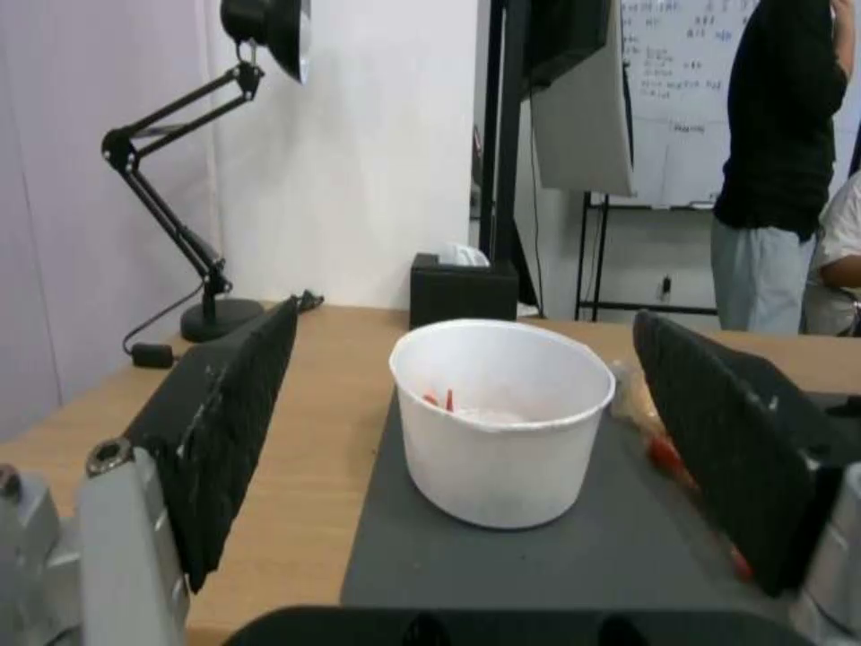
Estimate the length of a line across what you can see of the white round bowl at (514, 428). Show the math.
Real size ≈ 19.0 cm
Edges: (398, 387), (590, 455)
Apparent size = √((590 − 398)² + (455 − 387)²) = 204 px
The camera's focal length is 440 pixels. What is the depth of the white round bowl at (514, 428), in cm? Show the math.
Distance from the camera = focal length × real size / apparent size = 440 × 19.0 / 204 = 41.0 cm
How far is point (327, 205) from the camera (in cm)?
91.5
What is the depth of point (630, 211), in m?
2.639
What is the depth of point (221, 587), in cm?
35.4
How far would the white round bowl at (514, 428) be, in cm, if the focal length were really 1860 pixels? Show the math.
Distance from the camera = focal length × real size / apparent size = 1860 × 19.0 / 204 = 173.2 cm
